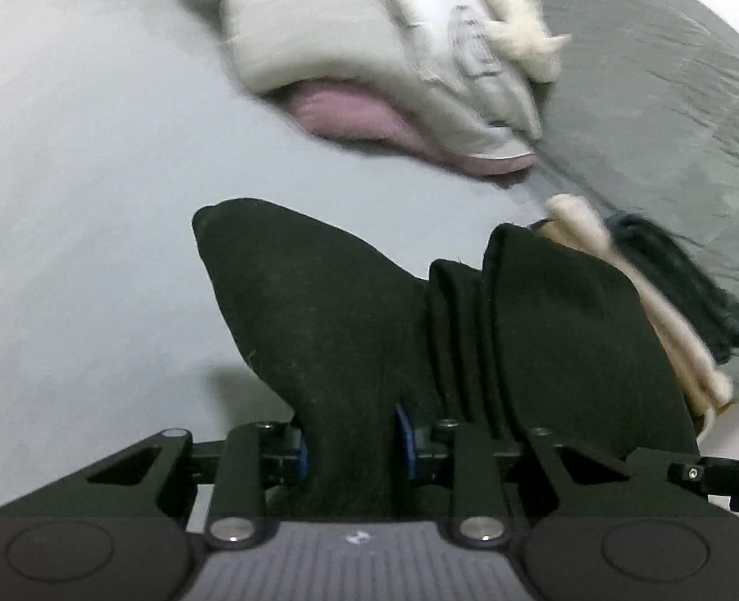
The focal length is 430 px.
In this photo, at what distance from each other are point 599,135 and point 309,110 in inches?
23.50

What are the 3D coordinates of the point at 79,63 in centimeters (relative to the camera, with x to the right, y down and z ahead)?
(-43.7, -36.3, 45.9)

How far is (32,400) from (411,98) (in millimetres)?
596

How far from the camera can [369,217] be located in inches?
19.94

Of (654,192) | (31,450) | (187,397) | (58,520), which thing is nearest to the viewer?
(58,520)

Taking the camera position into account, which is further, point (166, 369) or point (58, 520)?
point (166, 369)

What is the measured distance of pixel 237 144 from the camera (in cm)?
48.7

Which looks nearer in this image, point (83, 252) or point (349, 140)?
point (83, 252)

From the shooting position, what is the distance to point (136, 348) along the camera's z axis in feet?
0.871

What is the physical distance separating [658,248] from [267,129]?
0.547 meters

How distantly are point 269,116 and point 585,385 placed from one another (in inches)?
21.85

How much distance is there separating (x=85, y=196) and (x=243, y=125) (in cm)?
25.9

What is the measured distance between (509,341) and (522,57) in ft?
2.332

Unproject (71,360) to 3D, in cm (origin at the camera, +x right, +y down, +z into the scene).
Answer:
(-20.0, 4.0, 23.4)

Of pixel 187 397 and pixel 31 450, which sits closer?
pixel 31 450

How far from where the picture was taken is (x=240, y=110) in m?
0.549

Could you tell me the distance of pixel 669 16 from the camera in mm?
607

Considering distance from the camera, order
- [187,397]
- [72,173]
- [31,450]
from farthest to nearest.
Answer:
[72,173] → [187,397] → [31,450]

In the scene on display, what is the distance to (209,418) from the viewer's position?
0.261 meters

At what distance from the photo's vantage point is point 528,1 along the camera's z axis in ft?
2.264

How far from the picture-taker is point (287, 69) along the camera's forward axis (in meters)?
0.540

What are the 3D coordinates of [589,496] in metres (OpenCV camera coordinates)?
(0.041, 0.036, 0.065)

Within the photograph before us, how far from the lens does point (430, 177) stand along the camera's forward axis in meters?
0.664
